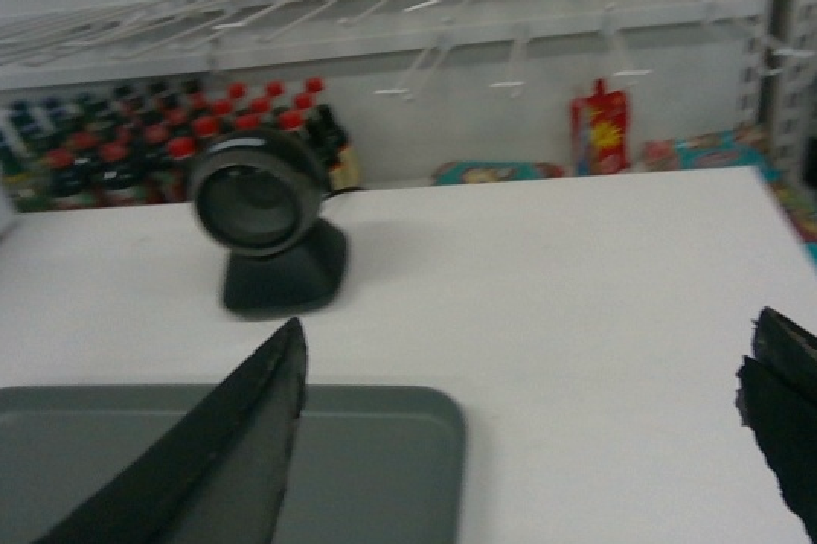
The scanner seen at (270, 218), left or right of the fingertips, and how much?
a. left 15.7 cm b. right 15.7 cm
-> a. left 15.7 cm
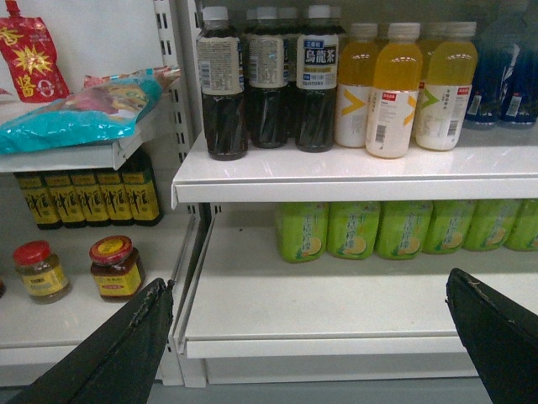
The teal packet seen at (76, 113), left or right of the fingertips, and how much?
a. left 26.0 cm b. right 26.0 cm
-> a. left 26.0 cm
